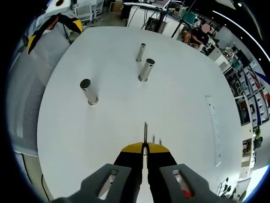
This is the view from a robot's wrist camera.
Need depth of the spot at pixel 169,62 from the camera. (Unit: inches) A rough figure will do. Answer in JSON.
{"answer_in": 12}

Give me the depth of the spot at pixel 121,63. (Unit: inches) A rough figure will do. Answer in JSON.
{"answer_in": 10}

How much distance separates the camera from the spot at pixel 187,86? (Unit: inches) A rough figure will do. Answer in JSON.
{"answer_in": 11}

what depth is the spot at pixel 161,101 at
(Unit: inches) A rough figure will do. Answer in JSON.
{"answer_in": 9}

